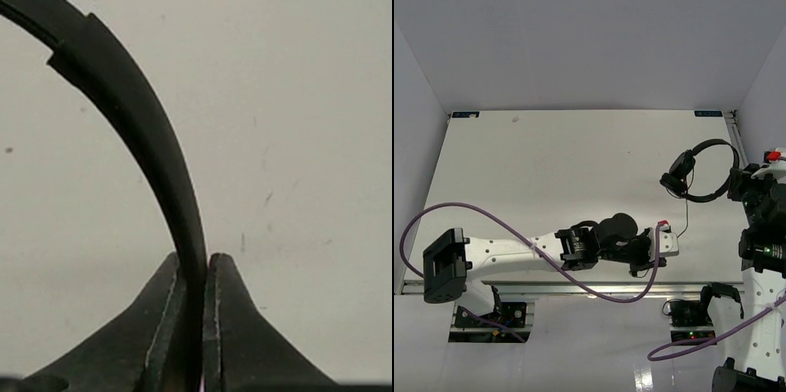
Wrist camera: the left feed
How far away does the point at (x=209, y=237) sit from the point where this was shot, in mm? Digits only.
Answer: 490
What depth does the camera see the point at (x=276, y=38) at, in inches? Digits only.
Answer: 23.6
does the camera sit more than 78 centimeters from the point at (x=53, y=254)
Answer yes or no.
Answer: No.
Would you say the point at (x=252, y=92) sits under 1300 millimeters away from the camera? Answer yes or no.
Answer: Yes.
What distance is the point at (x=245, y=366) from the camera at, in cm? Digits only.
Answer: 8.3
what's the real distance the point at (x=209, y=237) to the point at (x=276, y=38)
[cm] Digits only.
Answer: 22.1
